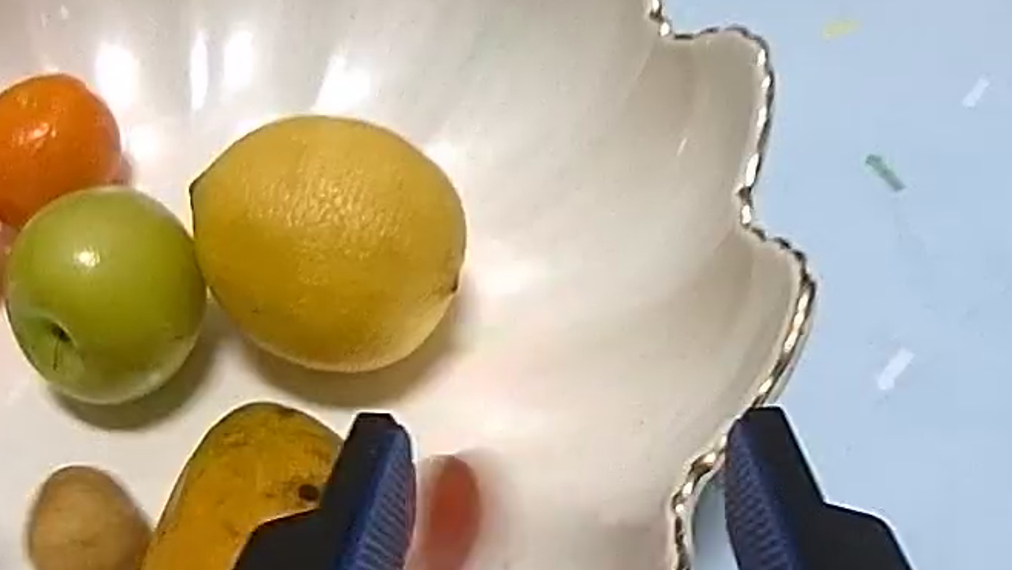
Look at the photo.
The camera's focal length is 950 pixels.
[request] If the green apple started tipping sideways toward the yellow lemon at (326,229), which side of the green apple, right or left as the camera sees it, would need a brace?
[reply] Right
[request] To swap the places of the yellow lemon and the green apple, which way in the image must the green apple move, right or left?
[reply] Right
